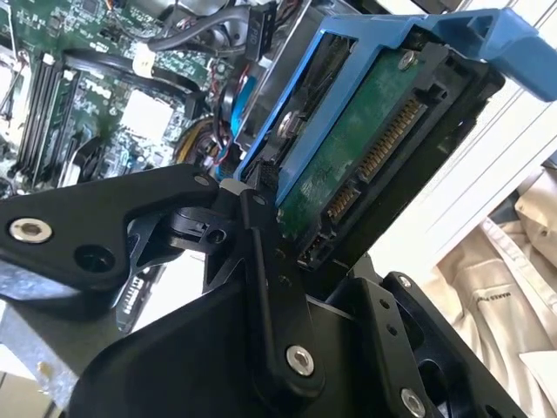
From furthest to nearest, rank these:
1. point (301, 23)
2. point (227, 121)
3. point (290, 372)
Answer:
point (227, 121) → point (301, 23) → point (290, 372)

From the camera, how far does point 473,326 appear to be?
58.5 cm

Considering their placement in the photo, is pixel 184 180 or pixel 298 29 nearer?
pixel 184 180

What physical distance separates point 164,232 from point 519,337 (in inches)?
26.48

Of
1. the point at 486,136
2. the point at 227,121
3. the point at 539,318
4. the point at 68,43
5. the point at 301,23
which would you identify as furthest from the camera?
the point at 539,318

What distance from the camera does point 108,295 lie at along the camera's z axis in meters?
0.064

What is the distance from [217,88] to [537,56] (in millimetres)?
322

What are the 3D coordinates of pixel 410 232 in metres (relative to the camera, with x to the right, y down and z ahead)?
(0.187, 0.035, 0.483)

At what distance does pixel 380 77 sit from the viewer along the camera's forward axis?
0.339 ft

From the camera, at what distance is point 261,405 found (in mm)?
61

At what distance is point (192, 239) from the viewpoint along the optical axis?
10.4 centimetres

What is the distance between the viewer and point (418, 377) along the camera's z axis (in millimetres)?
75

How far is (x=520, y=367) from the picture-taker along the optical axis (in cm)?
56.4

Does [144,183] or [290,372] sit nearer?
[290,372]

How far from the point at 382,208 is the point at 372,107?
3.0cm

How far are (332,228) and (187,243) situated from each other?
0.144 ft

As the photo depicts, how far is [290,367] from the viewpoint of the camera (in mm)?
61

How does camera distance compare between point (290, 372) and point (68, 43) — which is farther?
point (68, 43)

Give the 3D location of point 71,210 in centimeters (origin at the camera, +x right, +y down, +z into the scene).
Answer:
(-4.3, 0.0, 7.1)

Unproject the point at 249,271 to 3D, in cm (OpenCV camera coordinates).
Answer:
(-0.7, 1.5, 8.3)

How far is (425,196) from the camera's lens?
1.488 ft

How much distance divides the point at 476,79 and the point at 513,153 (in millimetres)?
424

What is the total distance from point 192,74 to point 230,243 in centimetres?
29.4
